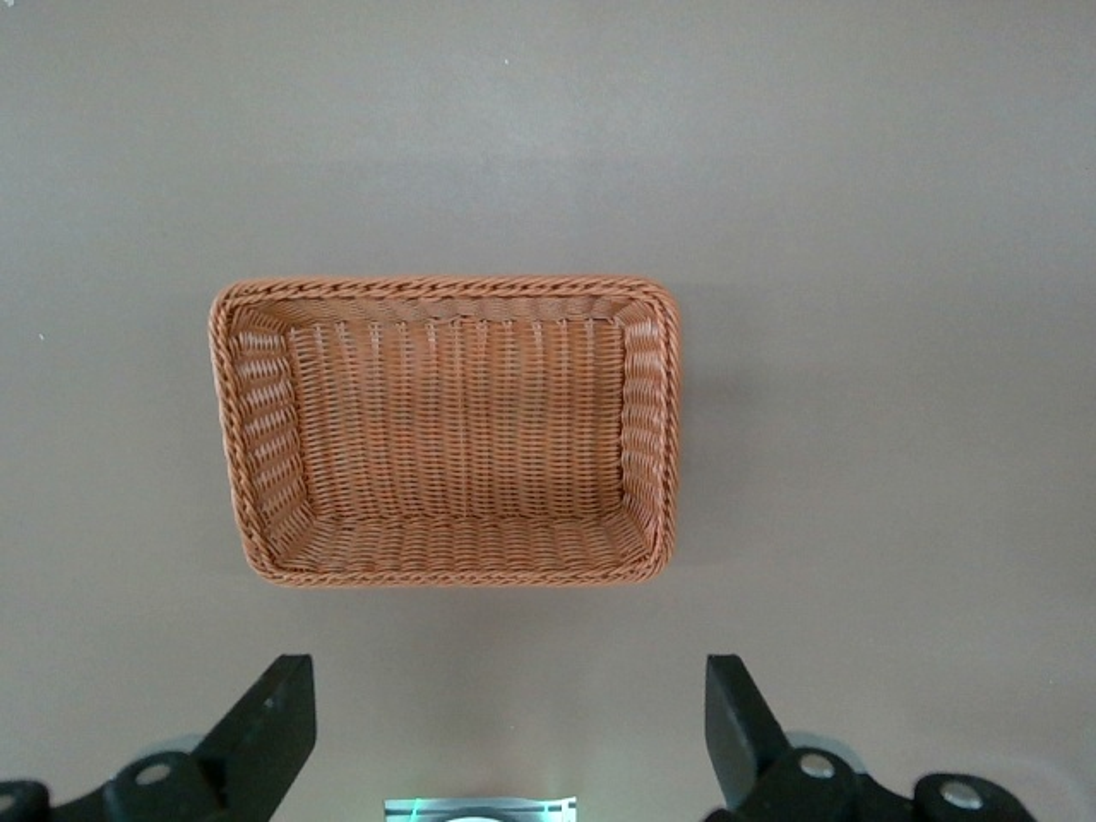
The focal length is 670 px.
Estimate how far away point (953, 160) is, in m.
0.513
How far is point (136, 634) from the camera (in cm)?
61.0
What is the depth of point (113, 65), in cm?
48.9
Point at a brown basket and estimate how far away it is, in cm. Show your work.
Pixel: (432, 428)
Edge pixels: (226, 434), (678, 429)
Size in the image = √((678 - 226)² + (434 - 429)²) = 452 px
Physical size ≈ 34.1 cm
Depth = focal length · physical size / size in the image = 670 · 34.1 / 452 = 50.5 cm
